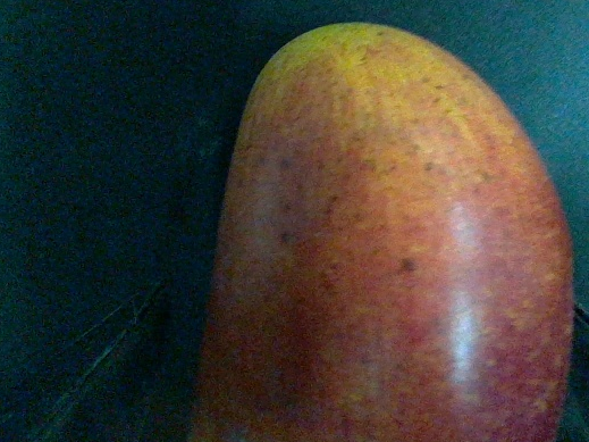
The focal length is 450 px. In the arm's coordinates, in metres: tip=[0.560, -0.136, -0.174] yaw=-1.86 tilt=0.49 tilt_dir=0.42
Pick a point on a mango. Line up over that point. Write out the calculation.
Mango: pixel (387, 260)
Where the gripper would land: (354, 297)
Offset right in the image ≈ 0.013 m
Offset up in the image ≈ 0.020 m
Image right, in the arm's axes = (cos(yaw), sin(yaw)) = (cos(-1.86), sin(-1.86)) = (-0.285, -0.958)
Image up, in the arm's axes = (-sin(yaw), cos(yaw)) = (0.958, -0.285)
Move = offset right · image right + offset up · image up = 0.013 · (-0.285, -0.958) + 0.020 · (0.958, -0.285) = (0.015, -0.018) m
Target = tip + move = (0.560, -0.136) + (0.015, -0.018) = (0.575, -0.154) m
Length of the move = √(0.015² + (-0.018)²) = 0.023 m
Lined up to begin with (within 0.02 m)? 0.023 ≥ 0.02, so no
